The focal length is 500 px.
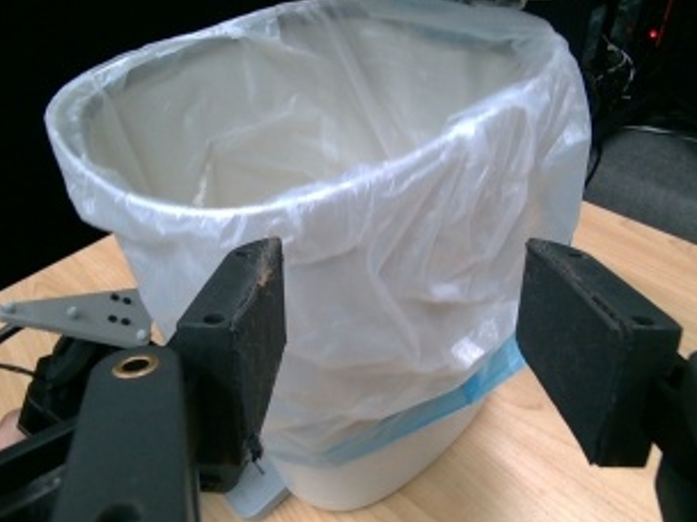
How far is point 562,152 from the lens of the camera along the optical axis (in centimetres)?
20.0

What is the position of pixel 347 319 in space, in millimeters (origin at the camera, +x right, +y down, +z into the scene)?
(0, 19, 165)

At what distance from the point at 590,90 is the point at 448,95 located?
1533 millimetres

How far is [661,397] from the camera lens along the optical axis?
0.07 m

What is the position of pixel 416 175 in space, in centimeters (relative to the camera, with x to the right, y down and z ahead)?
(2.0, -2.6, 14.9)

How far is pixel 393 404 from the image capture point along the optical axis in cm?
20.5

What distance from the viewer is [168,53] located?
0.26 metres

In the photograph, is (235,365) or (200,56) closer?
(235,365)

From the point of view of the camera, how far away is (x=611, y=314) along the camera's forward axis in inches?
2.93

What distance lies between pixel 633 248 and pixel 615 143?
1476 mm

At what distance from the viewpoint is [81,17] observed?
3.356 ft

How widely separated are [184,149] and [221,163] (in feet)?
0.09

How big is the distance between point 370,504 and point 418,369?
161mm

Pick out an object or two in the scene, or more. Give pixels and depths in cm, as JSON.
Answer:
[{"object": "bagged bin", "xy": [335, 216], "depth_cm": 14.4}]

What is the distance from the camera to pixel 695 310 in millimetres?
387

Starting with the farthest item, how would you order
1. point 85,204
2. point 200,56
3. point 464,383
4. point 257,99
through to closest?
point 257,99, point 200,56, point 464,383, point 85,204

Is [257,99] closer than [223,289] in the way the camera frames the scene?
No

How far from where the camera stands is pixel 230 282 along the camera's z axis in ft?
0.28
